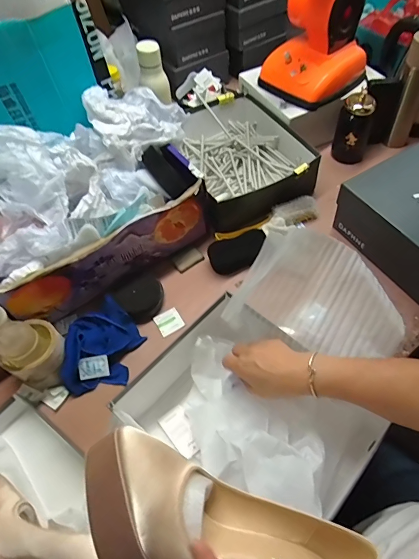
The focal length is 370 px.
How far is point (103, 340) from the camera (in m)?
0.60
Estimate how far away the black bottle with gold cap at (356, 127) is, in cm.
85.3
